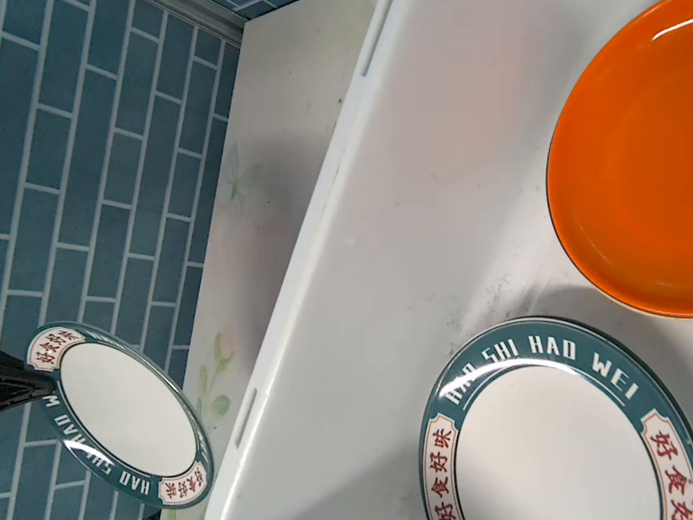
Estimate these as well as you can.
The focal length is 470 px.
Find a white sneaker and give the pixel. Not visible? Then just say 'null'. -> null
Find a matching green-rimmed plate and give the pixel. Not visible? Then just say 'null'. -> (562, 498)
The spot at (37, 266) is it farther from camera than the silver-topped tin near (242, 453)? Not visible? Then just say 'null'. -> null
